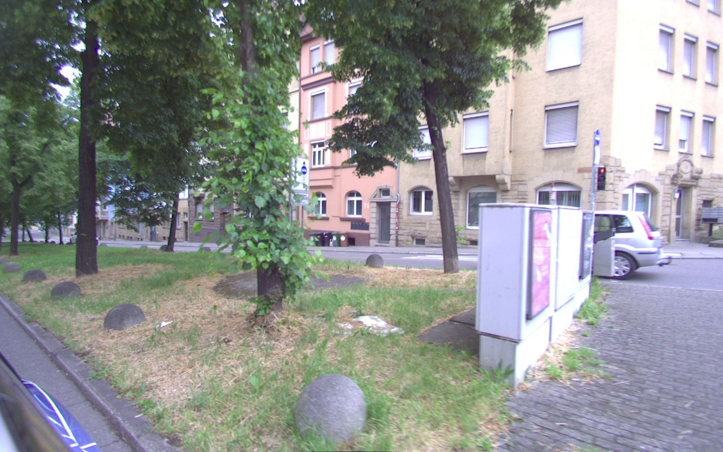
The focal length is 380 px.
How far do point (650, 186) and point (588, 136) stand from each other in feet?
12.6

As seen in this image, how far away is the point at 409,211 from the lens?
21.0m

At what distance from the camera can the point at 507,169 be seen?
16746mm

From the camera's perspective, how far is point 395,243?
70.0ft

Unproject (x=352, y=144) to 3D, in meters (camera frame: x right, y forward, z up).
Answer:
(-0.06, 6.90, 1.44)

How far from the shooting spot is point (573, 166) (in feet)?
50.6

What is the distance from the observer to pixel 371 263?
395 inches

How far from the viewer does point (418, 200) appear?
21600mm

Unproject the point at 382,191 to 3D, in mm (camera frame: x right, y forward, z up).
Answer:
(1635, 22788, 1981)

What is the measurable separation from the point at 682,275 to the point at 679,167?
12033 millimetres

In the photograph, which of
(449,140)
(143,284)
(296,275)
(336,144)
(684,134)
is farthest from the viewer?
(684,134)

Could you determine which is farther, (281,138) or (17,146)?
(17,146)

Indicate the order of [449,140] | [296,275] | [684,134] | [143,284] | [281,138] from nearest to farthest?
[281,138], [143,284], [449,140], [296,275], [684,134]

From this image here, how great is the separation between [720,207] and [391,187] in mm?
14833

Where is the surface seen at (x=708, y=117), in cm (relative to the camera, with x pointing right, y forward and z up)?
(1621, 1729, 480)

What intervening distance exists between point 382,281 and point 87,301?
212 inches

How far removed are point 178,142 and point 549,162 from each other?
1433 cm

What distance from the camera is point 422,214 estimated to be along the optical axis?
2053 centimetres

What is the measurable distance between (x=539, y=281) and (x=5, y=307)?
10104 mm

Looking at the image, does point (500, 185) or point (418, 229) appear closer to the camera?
point (500, 185)

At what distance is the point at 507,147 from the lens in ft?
54.4

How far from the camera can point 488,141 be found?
55.6 feet

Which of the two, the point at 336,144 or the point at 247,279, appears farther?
the point at 247,279
